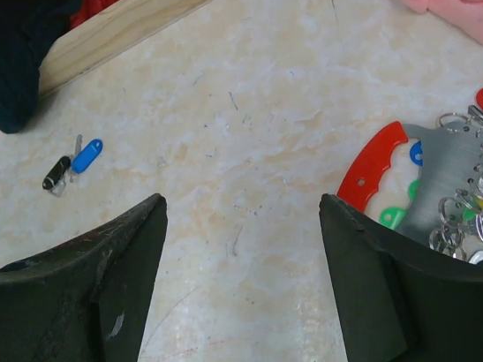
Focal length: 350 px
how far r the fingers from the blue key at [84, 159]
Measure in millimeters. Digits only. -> 326
